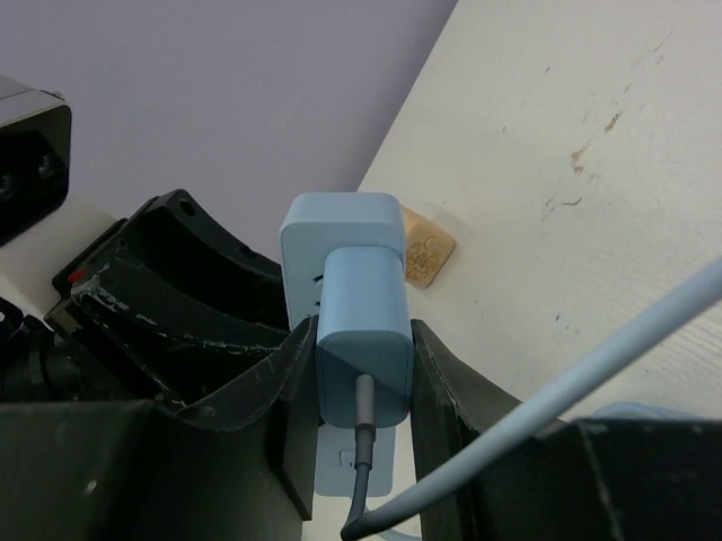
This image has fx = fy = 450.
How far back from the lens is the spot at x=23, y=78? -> roughly 17.1 inches
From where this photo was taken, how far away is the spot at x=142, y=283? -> roughly 6.0 inches
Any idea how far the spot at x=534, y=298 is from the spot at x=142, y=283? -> roughly 10.9 inches
